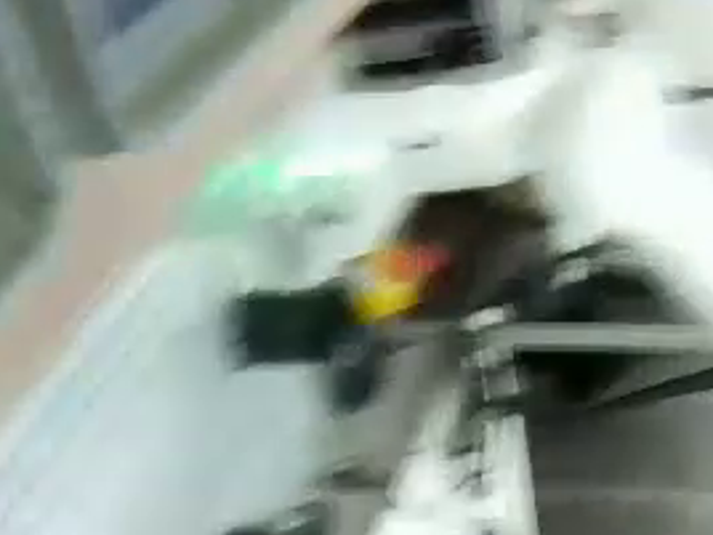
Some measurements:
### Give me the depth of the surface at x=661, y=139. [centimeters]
I'd estimate 93.3cm.

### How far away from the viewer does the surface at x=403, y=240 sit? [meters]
Depth: 1.216m.

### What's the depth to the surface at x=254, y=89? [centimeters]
It's about 73.8cm away.

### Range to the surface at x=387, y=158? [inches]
40.0in or so.

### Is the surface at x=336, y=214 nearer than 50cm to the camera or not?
No

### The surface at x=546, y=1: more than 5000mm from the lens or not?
No

